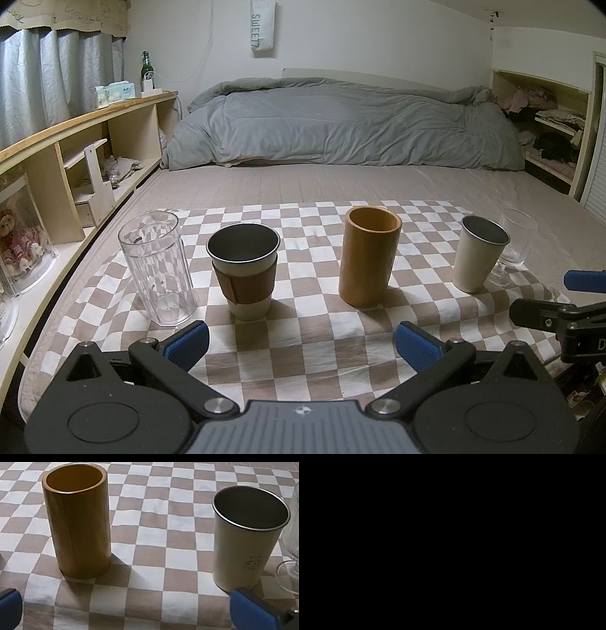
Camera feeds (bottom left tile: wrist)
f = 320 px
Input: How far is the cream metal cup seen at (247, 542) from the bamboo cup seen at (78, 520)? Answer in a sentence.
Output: The distance is about 0.173 m.
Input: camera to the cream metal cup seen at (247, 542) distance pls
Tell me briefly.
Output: 0.298 m or so.
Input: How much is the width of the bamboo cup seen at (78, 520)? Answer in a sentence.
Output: I'd say 0.068 m.
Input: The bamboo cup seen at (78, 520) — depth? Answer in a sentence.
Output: I'd say 0.335 m.
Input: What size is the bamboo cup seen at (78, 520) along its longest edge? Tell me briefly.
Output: 0.139 m or so.
